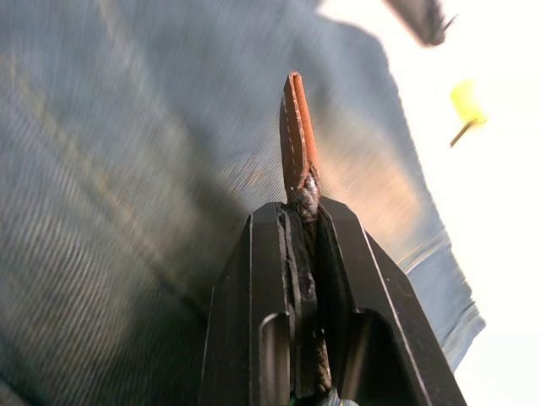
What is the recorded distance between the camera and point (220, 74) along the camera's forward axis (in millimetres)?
143

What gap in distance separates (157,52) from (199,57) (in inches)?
0.77

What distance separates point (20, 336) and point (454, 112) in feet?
1.644

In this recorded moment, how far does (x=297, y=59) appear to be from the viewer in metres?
0.192

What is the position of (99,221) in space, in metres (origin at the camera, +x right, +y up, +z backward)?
(-0.046, -0.006, -0.088)

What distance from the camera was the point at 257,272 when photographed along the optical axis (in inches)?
2.43

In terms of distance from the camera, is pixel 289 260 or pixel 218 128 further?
pixel 218 128

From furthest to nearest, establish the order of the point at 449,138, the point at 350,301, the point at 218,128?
the point at 449,138, the point at 218,128, the point at 350,301

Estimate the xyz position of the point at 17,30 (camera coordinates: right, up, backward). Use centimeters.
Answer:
(-6.9, 4.5, -9.0)

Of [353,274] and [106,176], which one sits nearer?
[353,274]

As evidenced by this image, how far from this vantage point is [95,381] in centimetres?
7.6

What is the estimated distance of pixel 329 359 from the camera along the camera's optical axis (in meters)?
0.066

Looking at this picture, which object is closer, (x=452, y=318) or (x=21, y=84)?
(x=21, y=84)

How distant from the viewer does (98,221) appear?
0.088m

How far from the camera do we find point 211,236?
112 millimetres

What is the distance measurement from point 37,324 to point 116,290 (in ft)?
0.058

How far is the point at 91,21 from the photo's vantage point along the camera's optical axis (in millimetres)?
106

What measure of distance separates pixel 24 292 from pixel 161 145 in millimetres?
57

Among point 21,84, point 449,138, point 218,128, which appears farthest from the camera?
point 449,138

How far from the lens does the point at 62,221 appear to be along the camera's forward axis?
8.2cm

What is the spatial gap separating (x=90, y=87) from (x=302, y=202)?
0.074 m

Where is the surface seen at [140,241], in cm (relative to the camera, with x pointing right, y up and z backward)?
(-3.7, -1.2, -9.4)

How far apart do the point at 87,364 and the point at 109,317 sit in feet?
0.036
